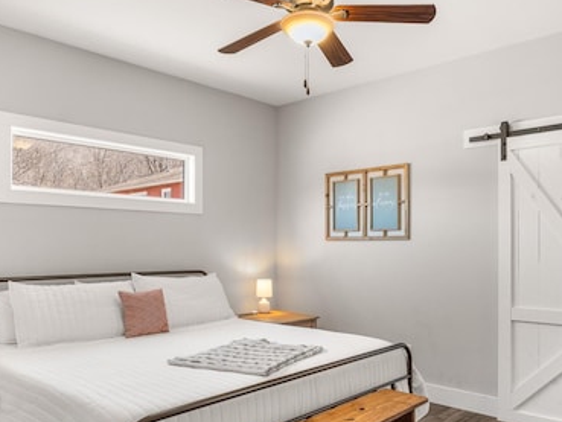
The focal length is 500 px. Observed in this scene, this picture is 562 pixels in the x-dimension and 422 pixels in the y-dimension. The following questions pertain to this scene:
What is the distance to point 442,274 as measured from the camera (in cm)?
422

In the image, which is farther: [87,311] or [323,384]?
[87,311]

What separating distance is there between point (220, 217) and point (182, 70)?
1.41 metres

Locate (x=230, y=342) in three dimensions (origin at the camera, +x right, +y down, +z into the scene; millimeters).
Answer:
(-329, 874, 3306)

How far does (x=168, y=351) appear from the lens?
3059 millimetres

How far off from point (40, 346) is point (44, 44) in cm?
225

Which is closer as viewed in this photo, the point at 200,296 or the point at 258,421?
the point at 258,421

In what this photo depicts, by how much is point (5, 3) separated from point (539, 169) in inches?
152

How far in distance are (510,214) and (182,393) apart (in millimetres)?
2889

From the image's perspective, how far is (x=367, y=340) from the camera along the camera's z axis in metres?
3.24

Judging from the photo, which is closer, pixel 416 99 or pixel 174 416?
pixel 174 416

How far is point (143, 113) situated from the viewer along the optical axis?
4550mm

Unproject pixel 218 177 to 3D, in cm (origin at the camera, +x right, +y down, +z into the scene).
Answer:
(-61, -32, 510)

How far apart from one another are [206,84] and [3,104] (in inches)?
72.1

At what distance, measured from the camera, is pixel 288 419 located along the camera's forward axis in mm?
2375

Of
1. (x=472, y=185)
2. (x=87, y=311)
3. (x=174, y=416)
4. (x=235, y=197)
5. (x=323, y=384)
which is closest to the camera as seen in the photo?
(x=174, y=416)

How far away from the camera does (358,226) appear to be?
15.9ft

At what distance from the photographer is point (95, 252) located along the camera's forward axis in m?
4.14

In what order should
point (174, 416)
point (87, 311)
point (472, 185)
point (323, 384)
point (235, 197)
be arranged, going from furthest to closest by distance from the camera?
point (235, 197)
point (472, 185)
point (87, 311)
point (323, 384)
point (174, 416)

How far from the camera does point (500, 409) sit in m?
3.77

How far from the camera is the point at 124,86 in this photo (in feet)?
14.5

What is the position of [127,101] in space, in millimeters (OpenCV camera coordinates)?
(-1301, -919, 4444)

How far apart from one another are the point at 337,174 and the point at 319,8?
2563 millimetres
